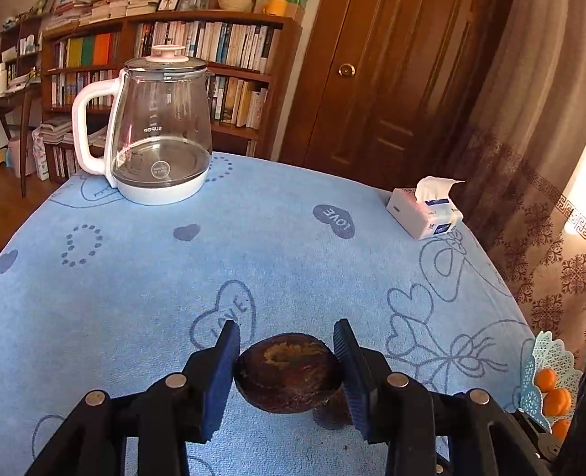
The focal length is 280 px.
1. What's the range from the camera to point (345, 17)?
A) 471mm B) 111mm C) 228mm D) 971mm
D
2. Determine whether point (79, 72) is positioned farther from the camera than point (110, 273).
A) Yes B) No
A
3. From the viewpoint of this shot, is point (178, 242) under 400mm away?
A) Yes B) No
A
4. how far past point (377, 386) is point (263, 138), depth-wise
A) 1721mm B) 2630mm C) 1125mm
C
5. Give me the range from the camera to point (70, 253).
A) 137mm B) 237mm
B
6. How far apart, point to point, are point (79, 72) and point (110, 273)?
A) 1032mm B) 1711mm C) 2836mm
B
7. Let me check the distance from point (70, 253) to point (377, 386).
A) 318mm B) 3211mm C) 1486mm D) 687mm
A
